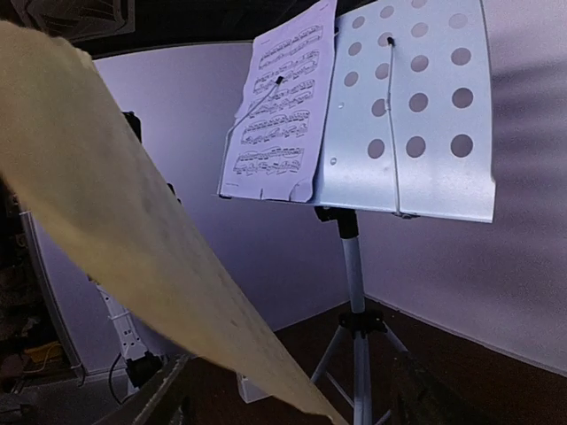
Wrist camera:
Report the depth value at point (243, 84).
34.6in
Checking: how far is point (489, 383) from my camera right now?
18.2in
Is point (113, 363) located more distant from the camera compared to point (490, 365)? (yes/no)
yes
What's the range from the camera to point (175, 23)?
103.8in
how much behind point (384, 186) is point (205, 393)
14.9in
